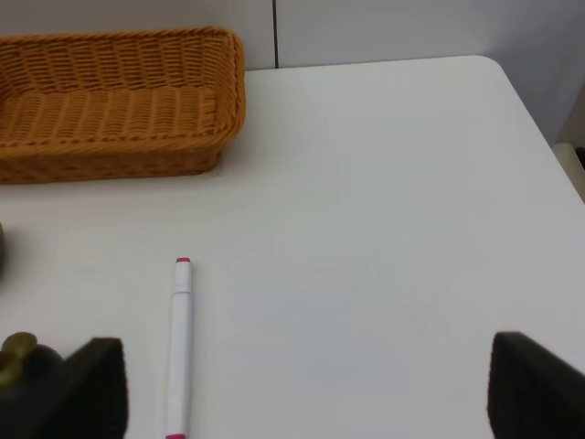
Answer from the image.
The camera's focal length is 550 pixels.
- nearer item, the spot at (x=15, y=412) vs the marker at (x=180, y=347): The spot at (x=15, y=412)
- Distance (the spot at (x=549, y=163), the marker at (x=180, y=347)): 0.394 m
- 3D distance between the spot at (x=422, y=221) and the spot at (x=165, y=262): 0.232 m
